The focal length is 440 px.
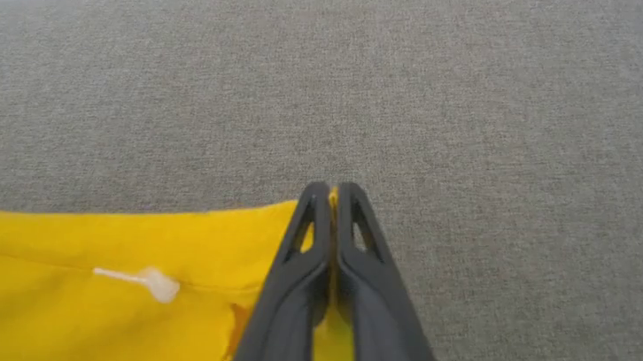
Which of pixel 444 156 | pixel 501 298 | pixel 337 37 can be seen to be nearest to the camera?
pixel 501 298

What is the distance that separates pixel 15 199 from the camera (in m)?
0.224

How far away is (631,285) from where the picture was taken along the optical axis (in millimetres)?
194

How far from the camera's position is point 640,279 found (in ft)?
0.641

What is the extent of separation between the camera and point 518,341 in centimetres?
18.4

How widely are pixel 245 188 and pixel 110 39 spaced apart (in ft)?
0.519

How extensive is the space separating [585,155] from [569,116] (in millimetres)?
25

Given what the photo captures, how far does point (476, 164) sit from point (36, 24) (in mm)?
313

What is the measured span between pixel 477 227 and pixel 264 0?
0.209 m

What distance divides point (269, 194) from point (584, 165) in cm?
16.2

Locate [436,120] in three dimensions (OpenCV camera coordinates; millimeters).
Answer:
(63, -33, 235)

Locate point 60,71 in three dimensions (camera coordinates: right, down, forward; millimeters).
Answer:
(-164, -69, 271)

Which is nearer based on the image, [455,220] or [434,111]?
[455,220]

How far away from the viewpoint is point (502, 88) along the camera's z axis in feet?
0.804

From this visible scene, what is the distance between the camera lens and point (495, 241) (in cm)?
20.3

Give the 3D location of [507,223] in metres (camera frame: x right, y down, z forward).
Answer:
(0.088, 0.020, 0.206)

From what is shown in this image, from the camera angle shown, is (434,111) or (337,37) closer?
(434,111)

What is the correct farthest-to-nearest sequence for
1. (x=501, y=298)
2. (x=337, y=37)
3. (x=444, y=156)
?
(x=337, y=37) → (x=444, y=156) → (x=501, y=298)

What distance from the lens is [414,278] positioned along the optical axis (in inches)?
7.73

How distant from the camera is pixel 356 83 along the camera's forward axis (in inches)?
9.88

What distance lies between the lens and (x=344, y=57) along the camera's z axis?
26.3cm

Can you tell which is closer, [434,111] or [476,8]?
[434,111]

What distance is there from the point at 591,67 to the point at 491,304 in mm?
164
